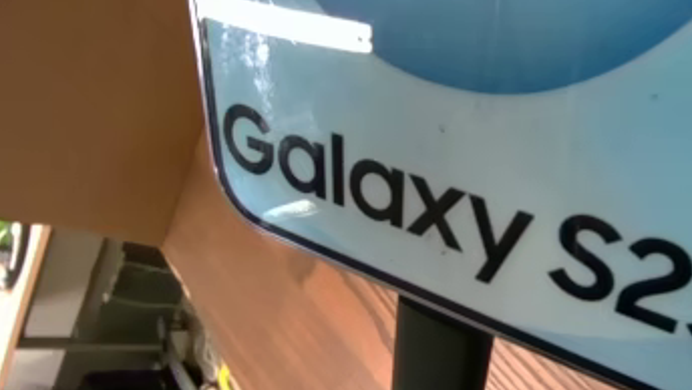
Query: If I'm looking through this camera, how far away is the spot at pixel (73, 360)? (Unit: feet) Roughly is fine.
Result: 8
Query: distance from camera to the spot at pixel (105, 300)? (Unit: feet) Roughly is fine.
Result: 8
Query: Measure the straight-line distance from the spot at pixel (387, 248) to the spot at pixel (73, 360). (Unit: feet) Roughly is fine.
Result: 9
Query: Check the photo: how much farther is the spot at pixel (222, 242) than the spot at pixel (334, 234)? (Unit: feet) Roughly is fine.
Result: 2
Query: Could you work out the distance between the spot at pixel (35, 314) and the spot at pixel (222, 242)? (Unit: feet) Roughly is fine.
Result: 6
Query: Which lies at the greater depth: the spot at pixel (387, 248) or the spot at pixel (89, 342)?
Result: spot at pixel (89, 342)
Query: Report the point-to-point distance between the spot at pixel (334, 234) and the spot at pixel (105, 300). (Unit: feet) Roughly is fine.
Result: 9
